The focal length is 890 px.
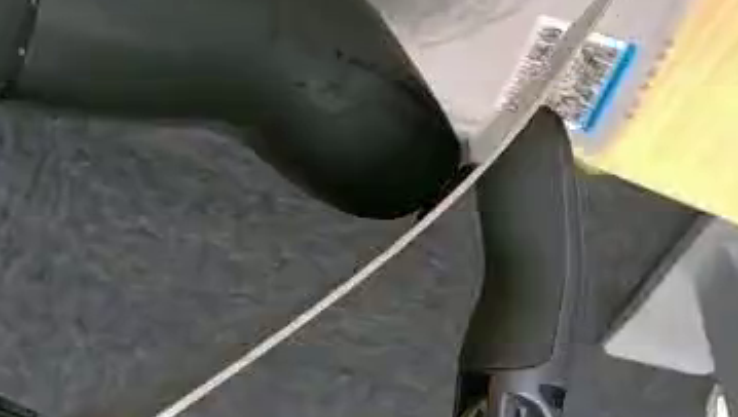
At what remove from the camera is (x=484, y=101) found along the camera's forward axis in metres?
0.189

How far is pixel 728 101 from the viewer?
240 mm

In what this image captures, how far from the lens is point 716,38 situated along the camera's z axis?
22.6 centimetres

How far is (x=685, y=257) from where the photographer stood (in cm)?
131.6

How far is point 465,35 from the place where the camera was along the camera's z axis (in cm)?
17.9
